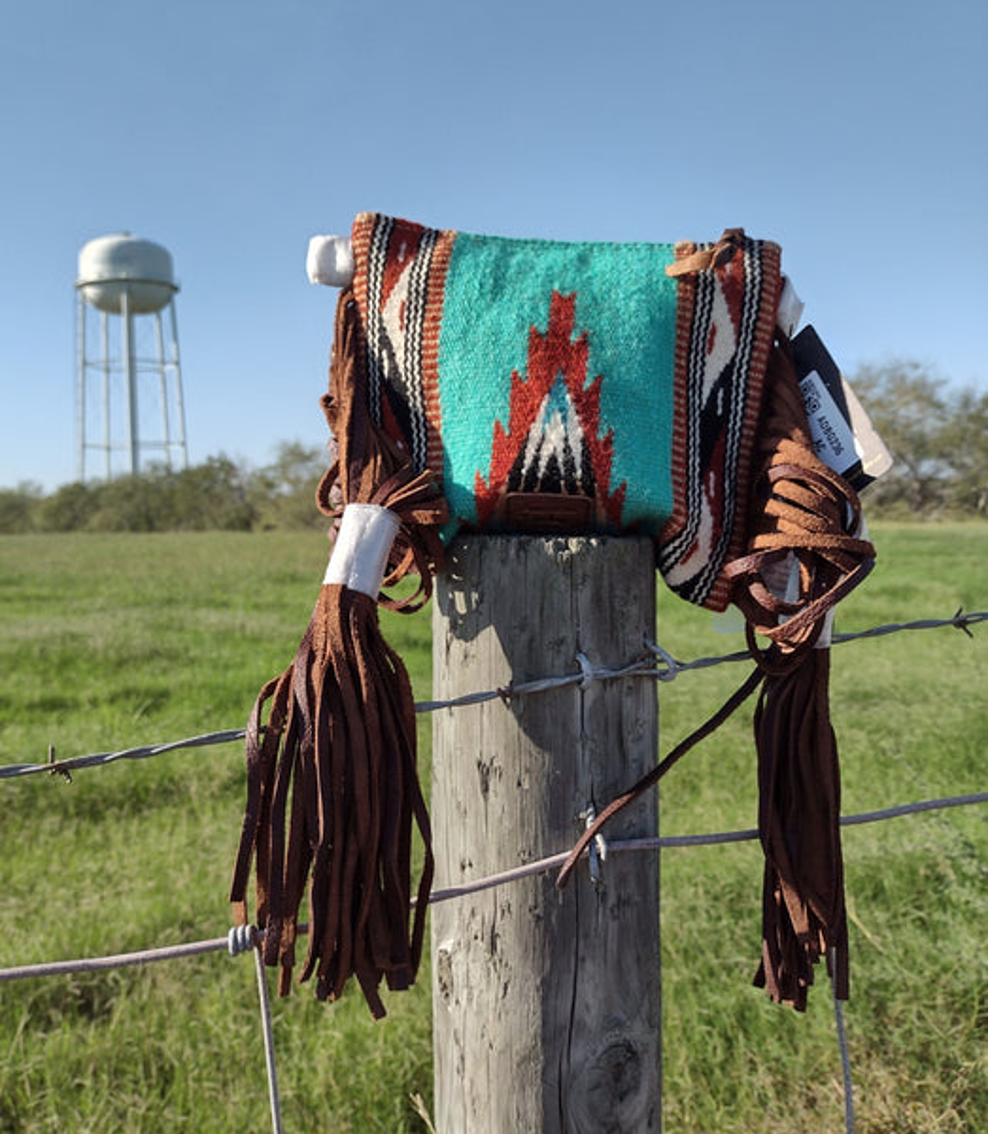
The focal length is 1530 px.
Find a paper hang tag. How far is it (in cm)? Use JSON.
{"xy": [837, 414], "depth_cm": 86.9}
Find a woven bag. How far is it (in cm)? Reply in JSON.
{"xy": [550, 458], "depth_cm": 84.5}
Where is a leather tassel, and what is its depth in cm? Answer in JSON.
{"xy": [344, 741], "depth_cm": 80.4}
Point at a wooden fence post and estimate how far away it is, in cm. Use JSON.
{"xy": [528, 804], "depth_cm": 85.2}
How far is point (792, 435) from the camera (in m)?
0.86
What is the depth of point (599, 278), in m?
0.86
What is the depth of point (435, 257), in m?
0.86
